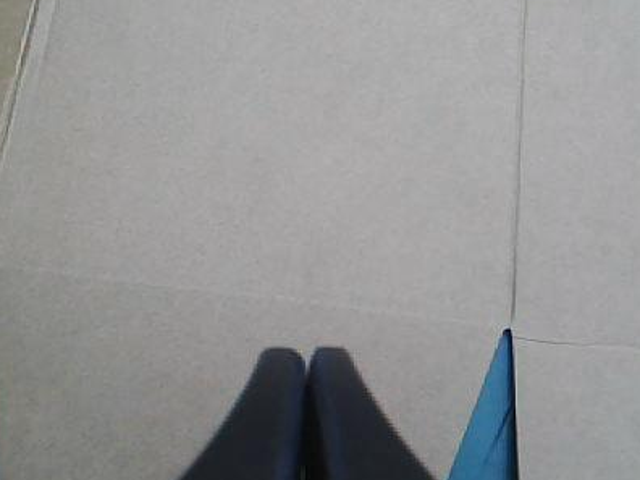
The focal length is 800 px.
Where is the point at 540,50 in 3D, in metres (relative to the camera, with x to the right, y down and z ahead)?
(0.083, -0.071, 0.300)

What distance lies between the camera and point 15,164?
11.43 inches

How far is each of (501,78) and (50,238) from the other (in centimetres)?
17.5

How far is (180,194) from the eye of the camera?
287 mm

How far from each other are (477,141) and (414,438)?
107 mm

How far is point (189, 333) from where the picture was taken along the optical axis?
27.5 cm

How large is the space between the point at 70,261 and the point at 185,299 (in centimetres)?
4.4

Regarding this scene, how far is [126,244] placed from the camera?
283 millimetres

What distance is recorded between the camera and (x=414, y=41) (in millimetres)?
302

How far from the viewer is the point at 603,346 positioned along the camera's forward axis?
0.898 ft

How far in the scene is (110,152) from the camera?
0.956 feet

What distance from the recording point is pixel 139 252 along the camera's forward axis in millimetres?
282

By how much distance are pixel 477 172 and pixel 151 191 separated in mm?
118

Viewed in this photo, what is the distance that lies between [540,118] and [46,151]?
18.2cm

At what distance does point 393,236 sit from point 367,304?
26 mm

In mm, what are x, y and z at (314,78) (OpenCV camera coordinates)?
(-2, -61, 299)

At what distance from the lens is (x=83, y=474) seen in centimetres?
26.3

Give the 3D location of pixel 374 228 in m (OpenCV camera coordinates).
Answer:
(0.019, -0.004, 0.284)
